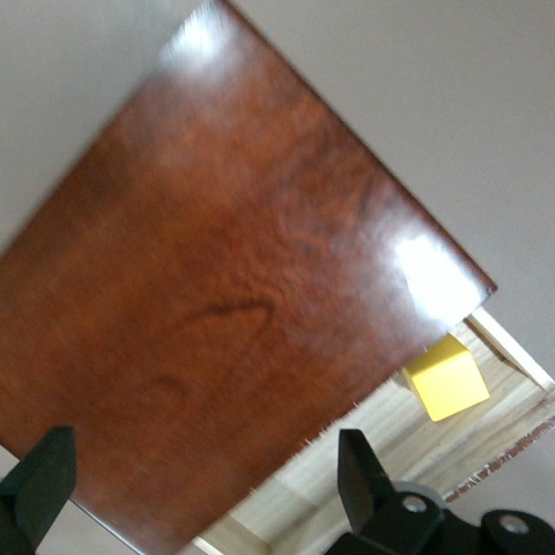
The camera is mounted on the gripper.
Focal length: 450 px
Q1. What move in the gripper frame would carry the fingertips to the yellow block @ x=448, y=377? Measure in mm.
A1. right 179, down 30, forward 188

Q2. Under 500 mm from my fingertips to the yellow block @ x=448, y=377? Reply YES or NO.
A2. YES

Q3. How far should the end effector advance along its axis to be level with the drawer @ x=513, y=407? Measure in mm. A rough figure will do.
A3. 199

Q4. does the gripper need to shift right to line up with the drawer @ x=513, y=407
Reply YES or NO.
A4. YES

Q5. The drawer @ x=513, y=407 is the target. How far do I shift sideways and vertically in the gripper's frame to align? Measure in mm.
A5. right 241, down 59

